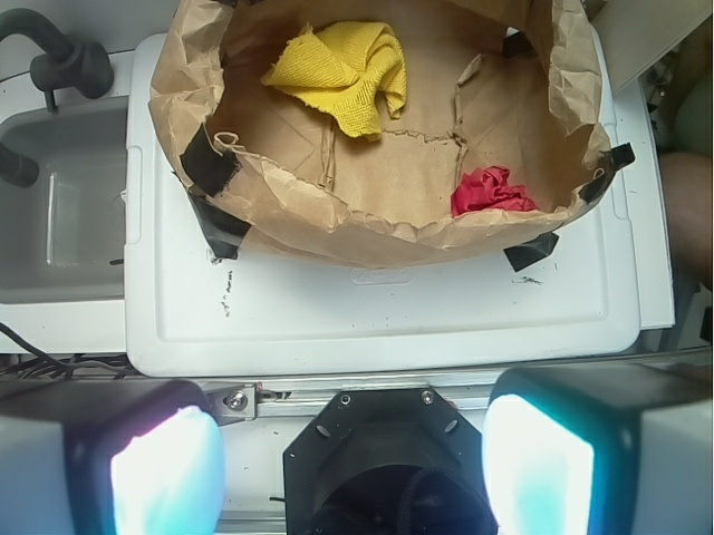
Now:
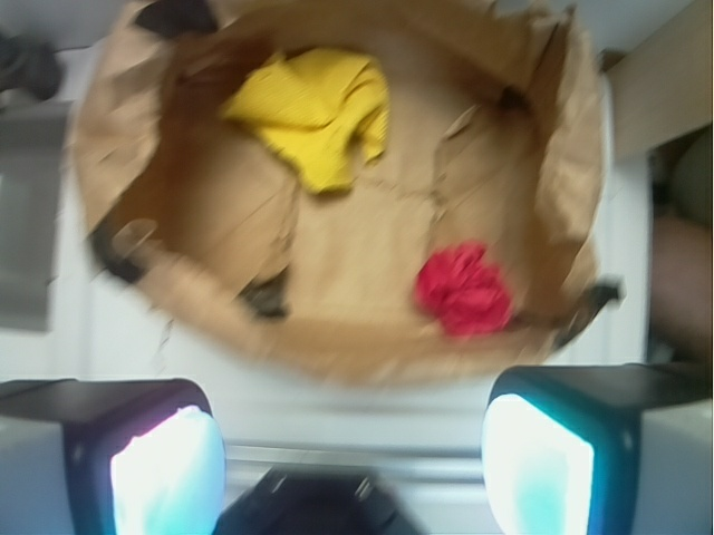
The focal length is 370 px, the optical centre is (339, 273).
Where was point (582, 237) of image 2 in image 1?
[592, 123]
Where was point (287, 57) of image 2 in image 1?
[314, 30]
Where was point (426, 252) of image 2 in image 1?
[455, 185]
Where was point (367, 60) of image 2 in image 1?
[383, 26]
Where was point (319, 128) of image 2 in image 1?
[348, 87]
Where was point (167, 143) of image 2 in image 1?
[216, 116]
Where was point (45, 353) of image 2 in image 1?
[115, 316]
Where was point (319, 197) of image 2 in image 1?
[354, 149]
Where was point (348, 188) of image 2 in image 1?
[378, 139]
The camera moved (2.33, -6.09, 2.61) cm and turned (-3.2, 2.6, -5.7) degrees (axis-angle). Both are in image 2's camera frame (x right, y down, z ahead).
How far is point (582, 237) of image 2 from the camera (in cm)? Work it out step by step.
Same point in image 1: (592, 123)
Lens distortion: too large to triangulate
Estimated depth ≈ 16.5 cm
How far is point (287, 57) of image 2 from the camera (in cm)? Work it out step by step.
Same point in image 1: (314, 30)
Lens distortion: too large to triangulate
Estimated depth ≈ 24.5 cm
